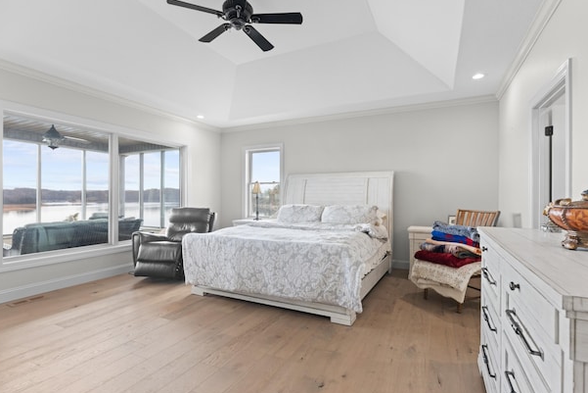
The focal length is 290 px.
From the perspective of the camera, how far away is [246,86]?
15.1 ft

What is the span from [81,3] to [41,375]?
10.2ft

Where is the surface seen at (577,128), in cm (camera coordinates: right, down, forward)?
(174, -41, 175)

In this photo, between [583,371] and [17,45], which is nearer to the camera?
[583,371]

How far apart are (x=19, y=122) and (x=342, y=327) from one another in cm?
433

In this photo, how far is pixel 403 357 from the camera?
2.16 metres

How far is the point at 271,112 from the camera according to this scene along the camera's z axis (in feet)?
16.8

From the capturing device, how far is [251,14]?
2.60 meters

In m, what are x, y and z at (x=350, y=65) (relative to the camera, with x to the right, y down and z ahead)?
(0.75, -1.73, 3.87)

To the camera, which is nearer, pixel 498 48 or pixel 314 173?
pixel 498 48

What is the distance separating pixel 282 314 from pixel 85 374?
1617 millimetres

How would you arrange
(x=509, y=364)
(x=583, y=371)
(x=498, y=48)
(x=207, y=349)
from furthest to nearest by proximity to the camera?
(x=498, y=48) > (x=207, y=349) > (x=509, y=364) > (x=583, y=371)

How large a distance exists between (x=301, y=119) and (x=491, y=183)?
10.7 ft

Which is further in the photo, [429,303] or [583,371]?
[429,303]

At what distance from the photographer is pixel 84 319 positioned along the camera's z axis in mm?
2854

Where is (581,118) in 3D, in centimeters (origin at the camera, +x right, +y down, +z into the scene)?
(171, -46, 170)

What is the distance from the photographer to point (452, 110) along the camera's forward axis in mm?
4422

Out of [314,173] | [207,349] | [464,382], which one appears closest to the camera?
[464,382]

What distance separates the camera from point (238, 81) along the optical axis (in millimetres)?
4544

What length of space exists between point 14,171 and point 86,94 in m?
1.29

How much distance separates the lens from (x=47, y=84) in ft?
11.9

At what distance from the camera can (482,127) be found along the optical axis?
4235 mm

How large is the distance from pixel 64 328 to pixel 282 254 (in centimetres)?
207
